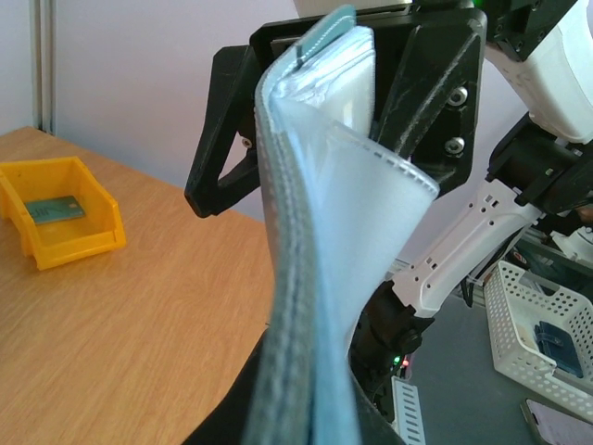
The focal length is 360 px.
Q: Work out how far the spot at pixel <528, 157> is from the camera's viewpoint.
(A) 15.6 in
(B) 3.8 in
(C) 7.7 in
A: A
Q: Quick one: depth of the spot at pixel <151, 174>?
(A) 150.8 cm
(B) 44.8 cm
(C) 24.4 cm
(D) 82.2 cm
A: D
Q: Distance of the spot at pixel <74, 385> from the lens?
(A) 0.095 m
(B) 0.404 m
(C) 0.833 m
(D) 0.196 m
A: B
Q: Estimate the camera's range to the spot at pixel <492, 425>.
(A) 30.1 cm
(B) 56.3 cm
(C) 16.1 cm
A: B
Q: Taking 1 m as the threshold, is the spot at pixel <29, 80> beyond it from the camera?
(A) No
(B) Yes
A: A
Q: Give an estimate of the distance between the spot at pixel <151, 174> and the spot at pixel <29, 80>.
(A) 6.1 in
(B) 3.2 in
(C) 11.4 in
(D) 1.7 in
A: C
